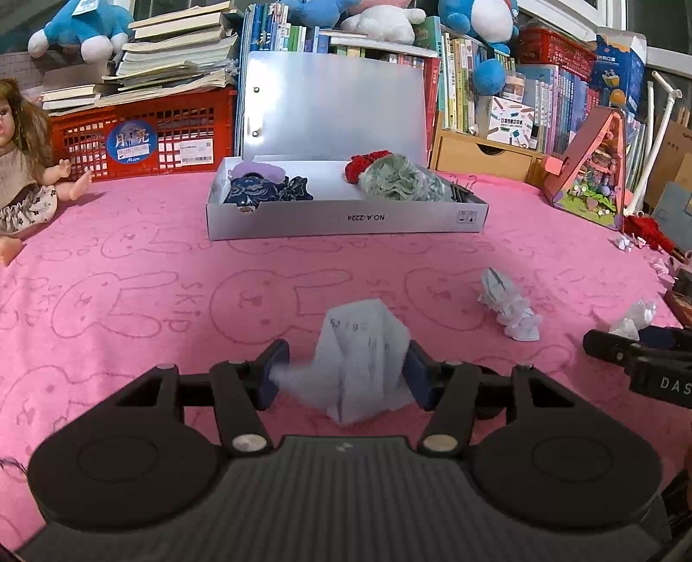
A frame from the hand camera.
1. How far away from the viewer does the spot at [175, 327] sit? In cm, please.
17.7 cm.
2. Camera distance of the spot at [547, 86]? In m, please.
0.533 m.
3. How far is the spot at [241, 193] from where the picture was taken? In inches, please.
11.5 in.
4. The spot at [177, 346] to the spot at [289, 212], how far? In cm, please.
15.6 cm.
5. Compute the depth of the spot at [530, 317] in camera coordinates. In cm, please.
20.4 cm.
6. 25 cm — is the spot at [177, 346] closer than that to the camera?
Yes.
